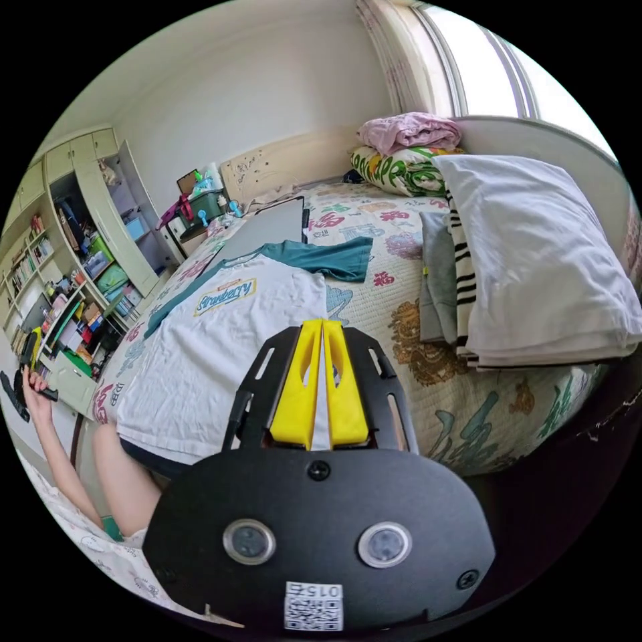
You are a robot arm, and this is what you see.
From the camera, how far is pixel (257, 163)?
about 185.0cm

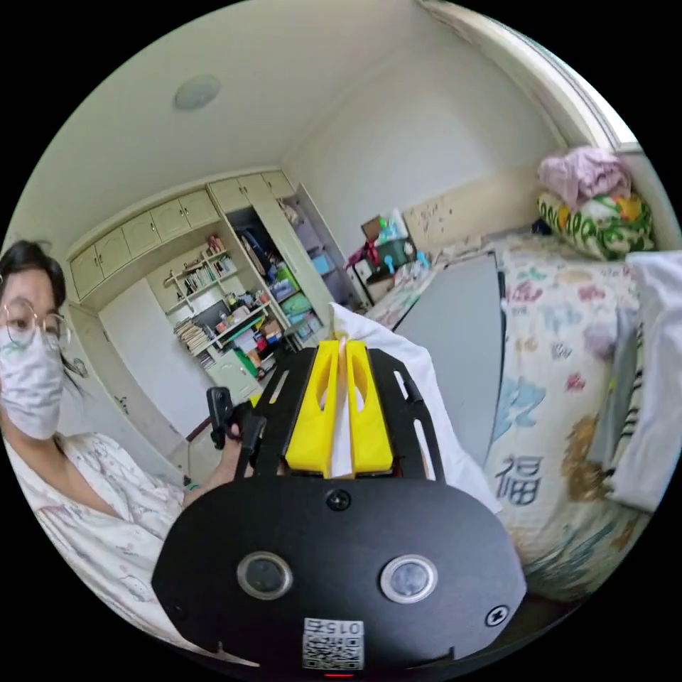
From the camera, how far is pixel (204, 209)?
about 232.0cm

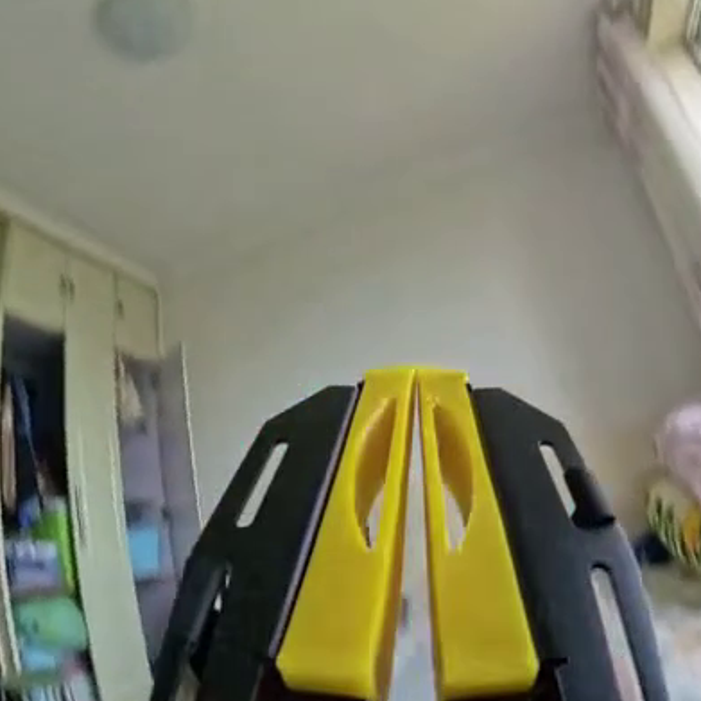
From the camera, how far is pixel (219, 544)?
about 7.7cm

